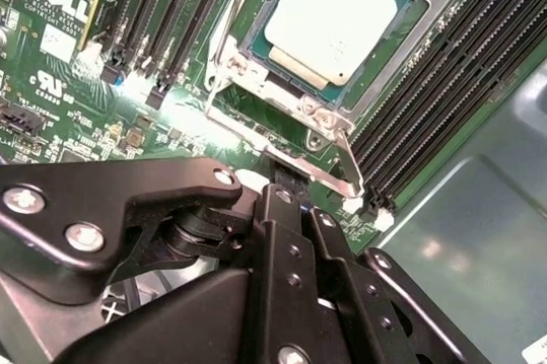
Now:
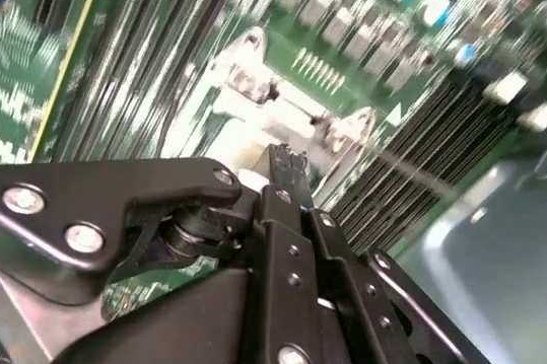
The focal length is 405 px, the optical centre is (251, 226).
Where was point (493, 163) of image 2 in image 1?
out of view
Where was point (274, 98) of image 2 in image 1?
out of view
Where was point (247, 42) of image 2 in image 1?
out of view
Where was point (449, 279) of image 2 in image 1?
out of view
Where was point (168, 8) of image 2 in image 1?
out of view
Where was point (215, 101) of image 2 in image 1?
out of view
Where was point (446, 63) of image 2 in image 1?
out of view
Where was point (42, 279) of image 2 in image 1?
on the gripper
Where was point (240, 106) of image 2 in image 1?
out of view
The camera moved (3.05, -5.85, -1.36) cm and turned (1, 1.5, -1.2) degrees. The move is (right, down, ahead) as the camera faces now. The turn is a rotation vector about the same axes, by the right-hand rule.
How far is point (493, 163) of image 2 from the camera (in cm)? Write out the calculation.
In image 1: out of view, so can't triangulate
Depth by eye ≈ 18.1 cm
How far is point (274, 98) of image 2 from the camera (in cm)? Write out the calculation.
In image 1: out of view, so can't triangulate
Depth by eye ≈ 16.0 cm
